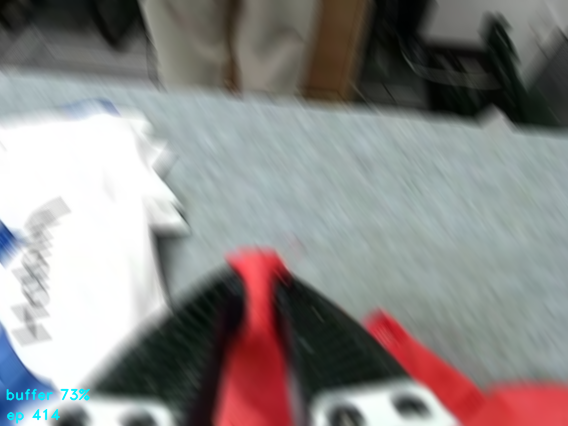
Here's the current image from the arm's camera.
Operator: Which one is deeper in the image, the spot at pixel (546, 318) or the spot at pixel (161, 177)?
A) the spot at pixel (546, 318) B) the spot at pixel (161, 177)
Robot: B)
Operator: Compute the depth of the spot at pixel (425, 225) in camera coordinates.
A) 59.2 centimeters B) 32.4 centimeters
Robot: B)
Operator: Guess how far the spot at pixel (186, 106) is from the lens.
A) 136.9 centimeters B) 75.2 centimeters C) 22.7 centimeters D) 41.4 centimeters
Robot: D)
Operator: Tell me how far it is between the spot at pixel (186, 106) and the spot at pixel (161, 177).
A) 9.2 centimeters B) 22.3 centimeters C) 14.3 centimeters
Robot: A)
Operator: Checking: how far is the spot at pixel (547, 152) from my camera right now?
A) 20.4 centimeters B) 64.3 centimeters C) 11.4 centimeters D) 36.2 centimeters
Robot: D)
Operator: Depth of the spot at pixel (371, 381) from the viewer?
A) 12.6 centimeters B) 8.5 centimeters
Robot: B)
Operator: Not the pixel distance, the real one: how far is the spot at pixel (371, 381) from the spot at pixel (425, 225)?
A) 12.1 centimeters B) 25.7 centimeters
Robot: B)
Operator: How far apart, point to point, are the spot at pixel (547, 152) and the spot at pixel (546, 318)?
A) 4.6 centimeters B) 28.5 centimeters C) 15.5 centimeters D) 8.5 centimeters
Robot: C)
